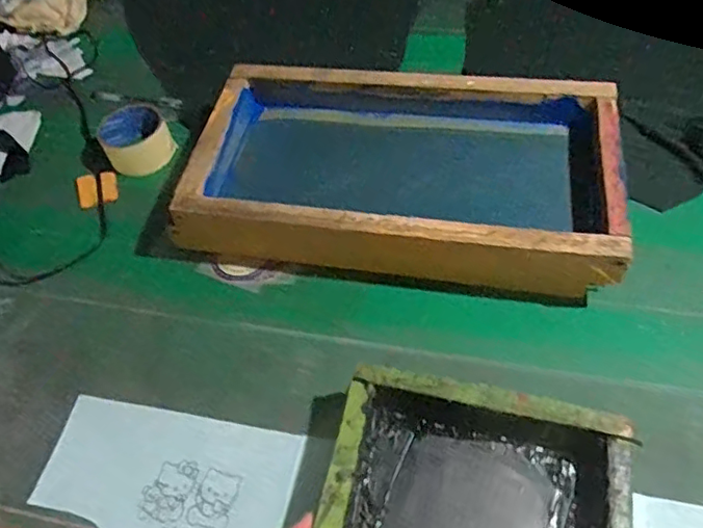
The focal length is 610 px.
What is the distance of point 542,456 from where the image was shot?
50.9 centimetres

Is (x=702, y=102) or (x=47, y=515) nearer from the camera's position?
(x=47, y=515)

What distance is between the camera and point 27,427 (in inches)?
23.26

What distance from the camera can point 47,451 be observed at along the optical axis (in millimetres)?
571

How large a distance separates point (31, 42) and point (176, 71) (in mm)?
256

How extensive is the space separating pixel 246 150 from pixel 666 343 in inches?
19.94

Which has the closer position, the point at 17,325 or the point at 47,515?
the point at 47,515

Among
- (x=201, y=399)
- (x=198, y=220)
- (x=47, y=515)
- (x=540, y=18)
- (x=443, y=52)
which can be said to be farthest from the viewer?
(x=540, y=18)

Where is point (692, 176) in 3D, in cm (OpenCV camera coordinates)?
(39.2, -10.1, 69.9)

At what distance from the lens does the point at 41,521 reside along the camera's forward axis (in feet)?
1.725

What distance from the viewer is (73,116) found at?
0.895m

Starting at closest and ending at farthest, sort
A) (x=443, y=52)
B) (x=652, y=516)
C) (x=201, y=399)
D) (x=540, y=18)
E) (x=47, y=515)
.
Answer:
(x=652, y=516) → (x=47, y=515) → (x=201, y=399) → (x=443, y=52) → (x=540, y=18)

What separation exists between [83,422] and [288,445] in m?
0.206

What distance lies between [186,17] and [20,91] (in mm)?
326

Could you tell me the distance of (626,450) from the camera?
47.5 centimetres

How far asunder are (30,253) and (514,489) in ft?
2.298

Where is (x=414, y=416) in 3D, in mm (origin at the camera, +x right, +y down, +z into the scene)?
(54, 132, 525)

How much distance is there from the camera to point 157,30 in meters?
1.074

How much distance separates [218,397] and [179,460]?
75mm

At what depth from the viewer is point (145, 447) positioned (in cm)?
55.8

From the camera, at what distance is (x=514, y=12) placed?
104.2cm

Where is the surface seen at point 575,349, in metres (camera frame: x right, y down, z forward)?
(0.236, 0.091, 0.641)

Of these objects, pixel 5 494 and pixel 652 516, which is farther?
pixel 5 494
